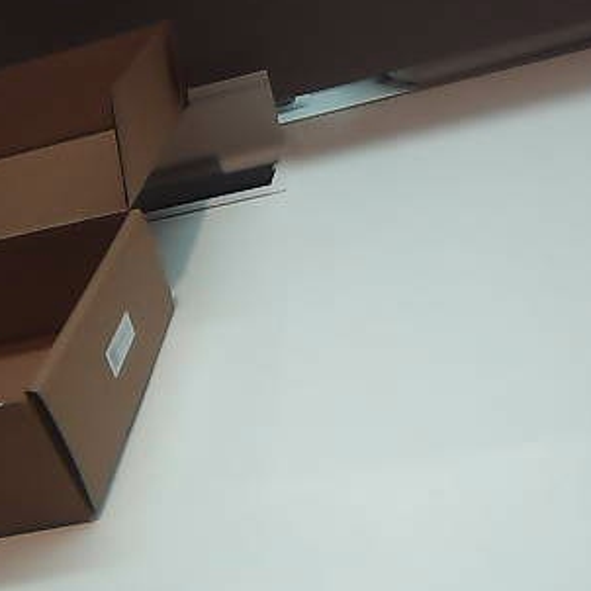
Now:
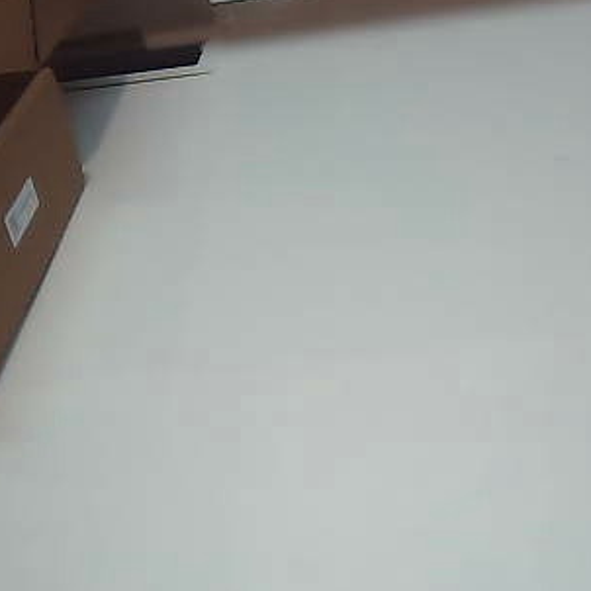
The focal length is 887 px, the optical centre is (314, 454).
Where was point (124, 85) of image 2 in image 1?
[204, 209]
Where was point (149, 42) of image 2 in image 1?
[226, 166]
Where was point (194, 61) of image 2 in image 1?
[268, 181]
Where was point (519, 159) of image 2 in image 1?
[586, 252]
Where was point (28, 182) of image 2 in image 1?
[125, 316]
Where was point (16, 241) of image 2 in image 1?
[117, 372]
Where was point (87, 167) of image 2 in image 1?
[175, 292]
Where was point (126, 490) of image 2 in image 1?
out of view
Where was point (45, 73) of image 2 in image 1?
[136, 214]
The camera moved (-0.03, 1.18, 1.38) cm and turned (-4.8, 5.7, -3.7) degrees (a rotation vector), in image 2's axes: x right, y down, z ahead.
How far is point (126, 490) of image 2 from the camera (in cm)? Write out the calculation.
Same point in image 1: out of view, so can't triangulate
Depth by eye ~ 28.9 cm
